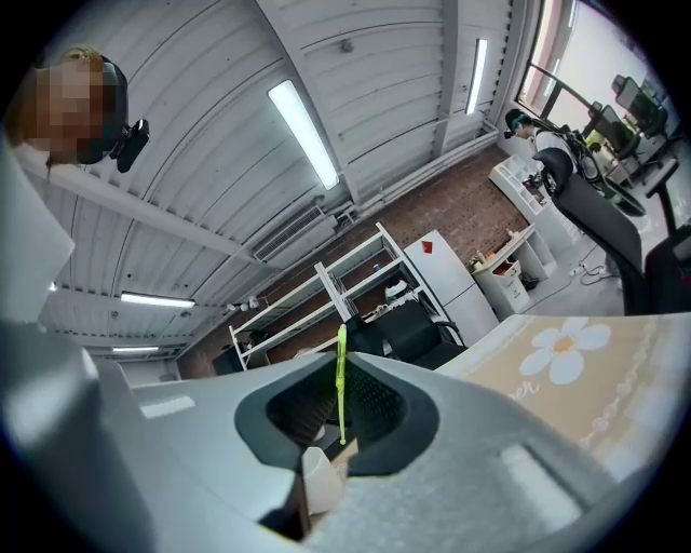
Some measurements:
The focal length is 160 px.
Q: In this picture, how far from the camera is the spot at pixel (395,171)? Tell me briefly.
A: 8.5 feet from the camera.
Q: Which of the spot at pixel (283,332) and the spot at pixel (272,294) is at the greater distance from the camera? Tell me briefly.
A: I think the spot at pixel (272,294).
Q: the depth at the spot at pixel (221,325)? Tell me briefly.
A: 11.0 feet.
Q: What's the camera's distance to the spot at pixel (437,138)? Tell me briefly.
A: 7.1 feet or so.
Q: Distance from camera: which is greater, the spot at pixel (215,322) or the spot at pixel (354,226)? Tell me briefly.
A: I think the spot at pixel (215,322).
Q: How far is the spot at pixel (395,171) away from the spot at pixel (215,322)? Tell me briefly.
A: Just about 17.0 feet.
Q: How far apart, point to point, are the spot at pixel (354,226) and the spot at pixel (283,332)? Tell me briefly.
A: 6.9 feet or so.
Q: Roughly how far is the spot at pixel (437,138) from the spot at pixel (221,325) in the actual scene? Tell me briefly.
A: Close to 19.7 feet.
